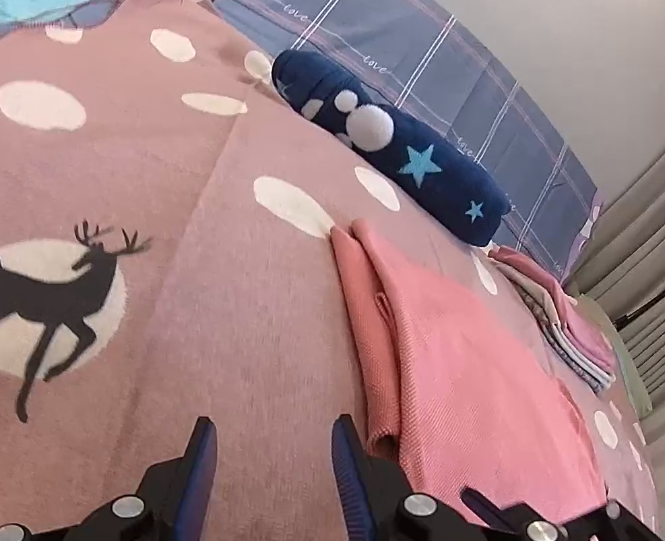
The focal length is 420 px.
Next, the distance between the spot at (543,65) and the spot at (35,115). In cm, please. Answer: 158
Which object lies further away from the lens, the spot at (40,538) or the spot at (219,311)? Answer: spot at (219,311)
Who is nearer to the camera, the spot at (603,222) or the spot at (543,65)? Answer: spot at (543,65)
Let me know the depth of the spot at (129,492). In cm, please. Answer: 10
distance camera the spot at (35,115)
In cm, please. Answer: 21
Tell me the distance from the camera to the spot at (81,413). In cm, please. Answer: 11
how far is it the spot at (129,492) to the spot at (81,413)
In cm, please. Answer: 3
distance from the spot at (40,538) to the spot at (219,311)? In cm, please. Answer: 13
